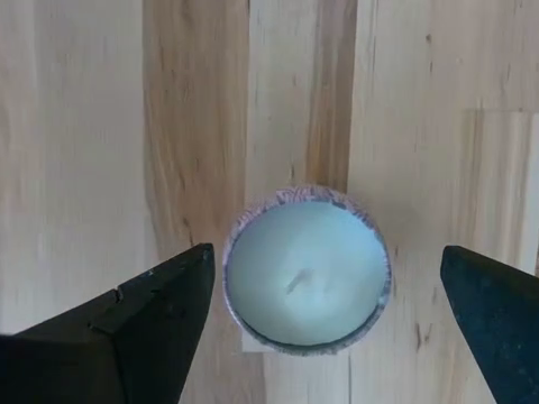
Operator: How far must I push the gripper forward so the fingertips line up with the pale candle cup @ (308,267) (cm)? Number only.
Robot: 2.3
